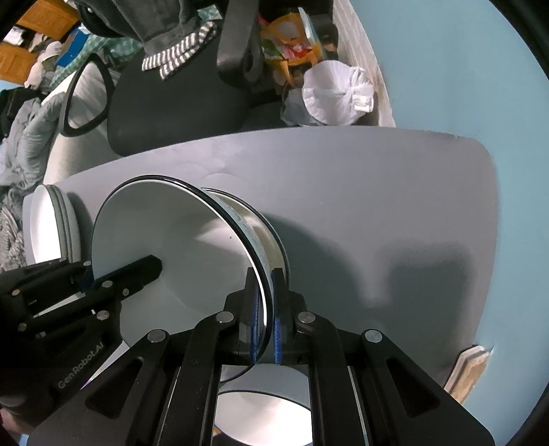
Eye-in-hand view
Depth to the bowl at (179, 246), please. Approx. 129 millimetres.
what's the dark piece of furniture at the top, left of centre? a chair
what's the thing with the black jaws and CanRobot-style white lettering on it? It's the gripper.
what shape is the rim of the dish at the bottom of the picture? round
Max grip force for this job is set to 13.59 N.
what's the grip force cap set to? 13.59 N
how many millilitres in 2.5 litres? 2500 ml
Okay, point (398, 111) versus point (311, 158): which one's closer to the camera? Point (311, 158).
